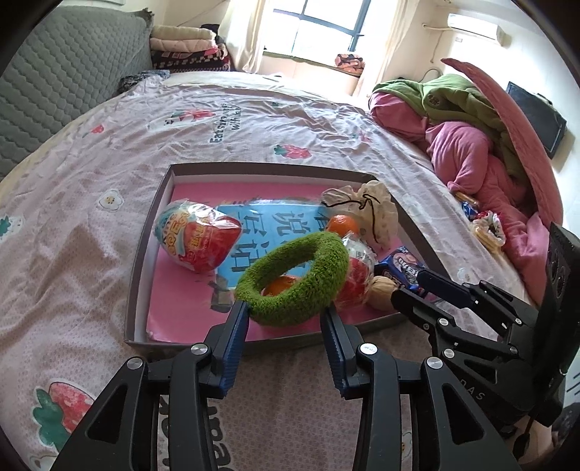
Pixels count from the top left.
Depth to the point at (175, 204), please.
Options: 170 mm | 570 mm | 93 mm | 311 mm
170 mm
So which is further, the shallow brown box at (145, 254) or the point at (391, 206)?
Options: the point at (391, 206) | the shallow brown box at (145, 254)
the point at (391, 206)
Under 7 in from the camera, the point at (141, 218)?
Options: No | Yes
No
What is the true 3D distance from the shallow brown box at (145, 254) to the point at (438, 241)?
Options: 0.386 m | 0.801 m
0.386 m
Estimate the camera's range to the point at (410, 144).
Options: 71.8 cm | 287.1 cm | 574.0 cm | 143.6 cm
71.8 cm
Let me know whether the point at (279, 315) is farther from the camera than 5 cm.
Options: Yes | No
Yes
